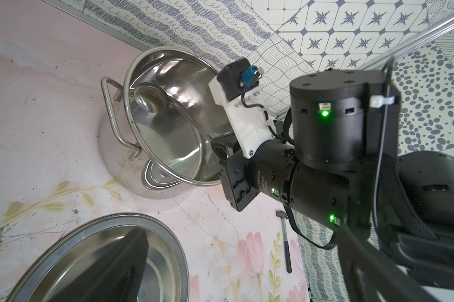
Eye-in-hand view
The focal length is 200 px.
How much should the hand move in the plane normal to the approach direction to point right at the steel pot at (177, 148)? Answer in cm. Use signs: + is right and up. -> -16.4, -19.0
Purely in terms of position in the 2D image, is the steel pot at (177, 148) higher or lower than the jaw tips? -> higher
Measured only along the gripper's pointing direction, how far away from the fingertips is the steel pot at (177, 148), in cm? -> 36.8
